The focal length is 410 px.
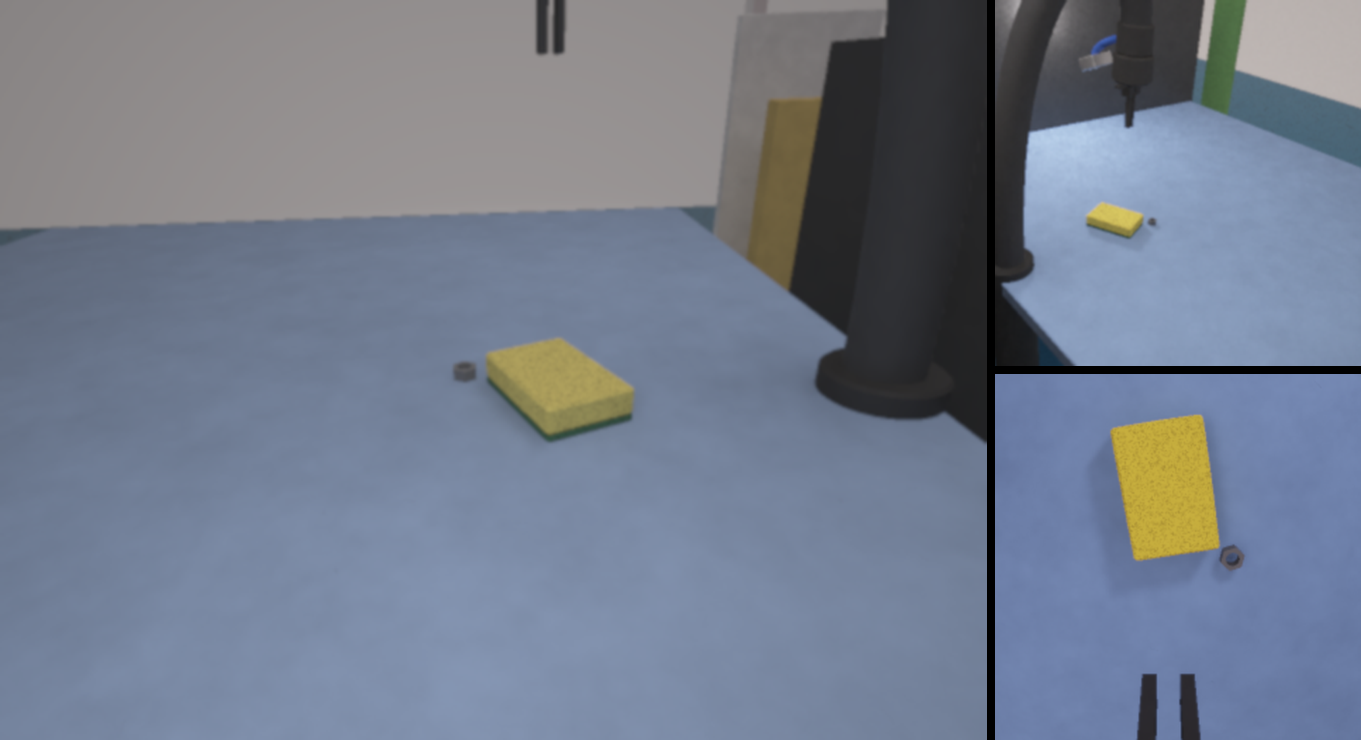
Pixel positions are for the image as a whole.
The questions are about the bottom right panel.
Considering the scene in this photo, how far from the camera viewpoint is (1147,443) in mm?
304

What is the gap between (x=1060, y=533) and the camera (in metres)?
0.35

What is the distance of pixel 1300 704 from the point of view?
1.398ft

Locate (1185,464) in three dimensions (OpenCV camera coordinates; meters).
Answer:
(0.006, -0.071, 0.311)

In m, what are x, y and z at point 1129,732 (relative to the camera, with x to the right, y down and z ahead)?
(-0.054, 0.197, 0.429)

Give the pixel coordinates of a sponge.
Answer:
(1165,487)

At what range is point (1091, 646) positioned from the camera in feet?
1.28

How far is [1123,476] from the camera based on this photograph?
1.021 ft

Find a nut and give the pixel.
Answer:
[1226, 553]

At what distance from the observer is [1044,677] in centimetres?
40.0

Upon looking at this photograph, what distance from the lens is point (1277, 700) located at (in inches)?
16.62

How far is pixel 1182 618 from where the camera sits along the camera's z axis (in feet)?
1.26
